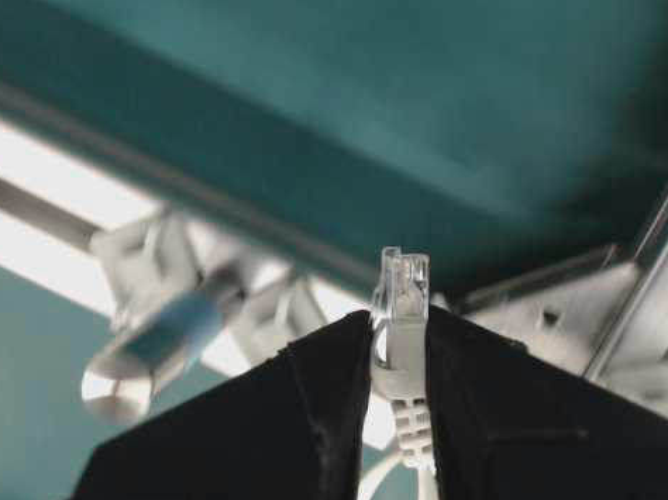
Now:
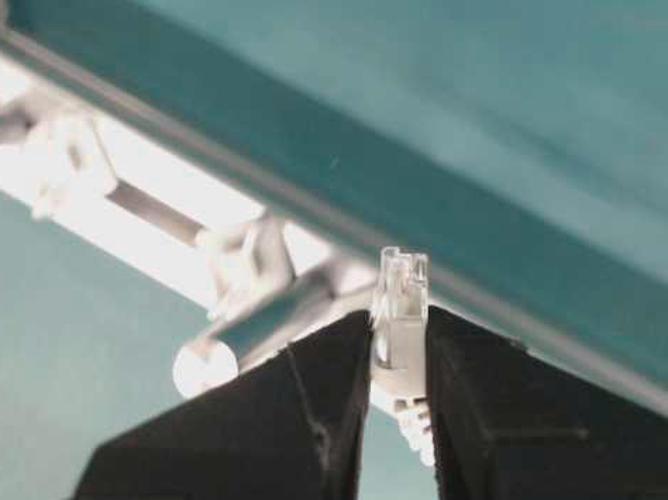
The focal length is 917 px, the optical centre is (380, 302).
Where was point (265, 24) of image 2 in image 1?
out of view
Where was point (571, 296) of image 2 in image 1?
[176, 127]
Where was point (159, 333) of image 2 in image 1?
out of view
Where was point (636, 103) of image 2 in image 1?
out of view
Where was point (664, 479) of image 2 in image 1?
on the gripper
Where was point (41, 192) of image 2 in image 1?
out of view
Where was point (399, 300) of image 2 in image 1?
moved
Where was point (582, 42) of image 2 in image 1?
out of view
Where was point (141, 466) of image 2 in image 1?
on the gripper
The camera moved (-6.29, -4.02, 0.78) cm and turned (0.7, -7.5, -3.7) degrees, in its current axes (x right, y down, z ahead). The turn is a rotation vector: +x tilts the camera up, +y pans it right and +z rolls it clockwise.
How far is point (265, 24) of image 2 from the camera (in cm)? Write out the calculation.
Same point in image 1: out of view, so can't triangulate
Depth ~ 22.6 cm
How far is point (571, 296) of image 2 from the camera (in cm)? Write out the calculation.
Same point in image 1: (176, 127)
Lens distortion: small
Without the rotation = (176, 127) rotated by (-0.7, 7.5, 3.7) degrees = (310, 133)
Parallax in x = 310 - 571 = -261 px
Pixels from centre = 310 - 380 = -70 px
Depth = (focal length * move right - pixels from centre * move ahead) / parallax = (917 * (-6.29) - (-70) * 0.78) / (-261) = (-5767.93 - (-54.6)) / (-261) = -5713.33 / (-261) = 21.9 cm
